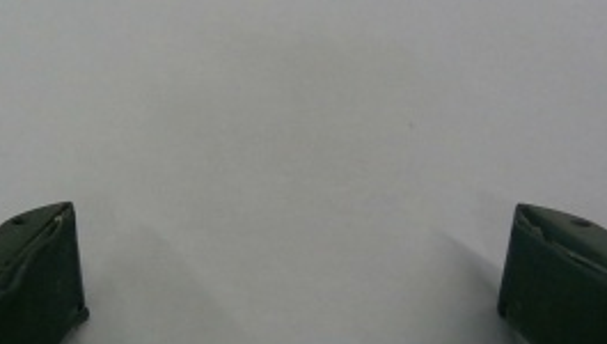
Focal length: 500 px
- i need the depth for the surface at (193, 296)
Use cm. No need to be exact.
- It's 10 centimetres away.
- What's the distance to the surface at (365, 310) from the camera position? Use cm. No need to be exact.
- Depth: 10 centimetres.
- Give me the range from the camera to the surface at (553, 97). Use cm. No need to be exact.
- Approximately 14 centimetres.
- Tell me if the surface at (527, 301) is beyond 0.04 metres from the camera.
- yes
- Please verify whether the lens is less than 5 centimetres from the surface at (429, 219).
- no
